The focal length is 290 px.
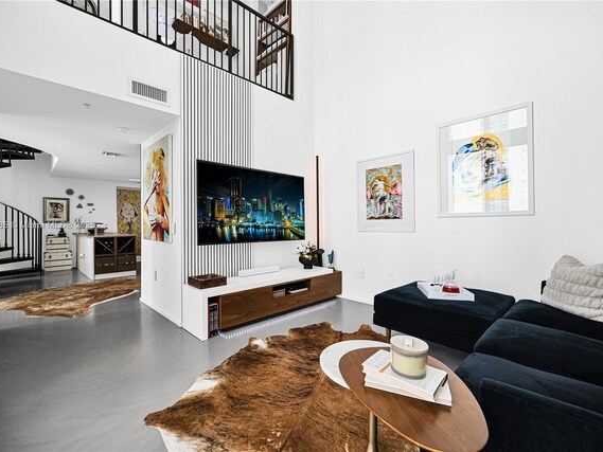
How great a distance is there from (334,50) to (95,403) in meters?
4.88

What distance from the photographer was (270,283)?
327cm

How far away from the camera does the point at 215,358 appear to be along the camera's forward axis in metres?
2.34

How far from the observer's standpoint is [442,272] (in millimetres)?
3226

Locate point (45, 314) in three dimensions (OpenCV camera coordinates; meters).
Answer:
(-3.10, 1.07, 3.43)

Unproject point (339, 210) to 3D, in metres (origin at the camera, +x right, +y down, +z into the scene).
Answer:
(0.57, -0.24, 4.25)

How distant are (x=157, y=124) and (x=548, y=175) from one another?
3981 mm

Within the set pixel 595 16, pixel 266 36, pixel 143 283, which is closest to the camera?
pixel 595 16

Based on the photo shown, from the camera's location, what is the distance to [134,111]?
113 inches

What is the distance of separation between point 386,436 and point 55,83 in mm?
3398

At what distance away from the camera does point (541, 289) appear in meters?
2.60

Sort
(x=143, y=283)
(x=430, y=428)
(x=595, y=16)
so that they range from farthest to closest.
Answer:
(x=143, y=283)
(x=595, y=16)
(x=430, y=428)

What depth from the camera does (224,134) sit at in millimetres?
3409

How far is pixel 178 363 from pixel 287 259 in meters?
2.20

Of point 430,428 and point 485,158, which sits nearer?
point 430,428

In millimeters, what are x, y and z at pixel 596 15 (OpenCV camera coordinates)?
(2428, -1740, 2378)

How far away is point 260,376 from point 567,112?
333 centimetres

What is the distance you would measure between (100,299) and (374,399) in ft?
14.6

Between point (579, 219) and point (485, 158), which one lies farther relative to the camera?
point (485, 158)

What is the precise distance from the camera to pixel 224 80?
3409 mm

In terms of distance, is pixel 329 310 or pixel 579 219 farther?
pixel 329 310

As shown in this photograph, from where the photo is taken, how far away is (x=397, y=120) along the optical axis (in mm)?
3587

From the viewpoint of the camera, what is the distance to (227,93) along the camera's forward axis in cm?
344
